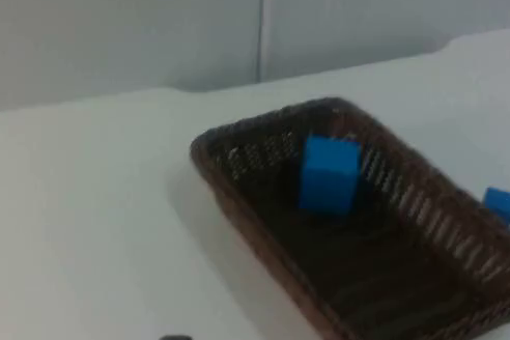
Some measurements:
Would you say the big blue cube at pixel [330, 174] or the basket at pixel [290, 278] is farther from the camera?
the big blue cube

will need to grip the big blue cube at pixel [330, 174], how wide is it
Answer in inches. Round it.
2 inches

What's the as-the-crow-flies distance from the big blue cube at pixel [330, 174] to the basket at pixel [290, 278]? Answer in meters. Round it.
0.13 meters

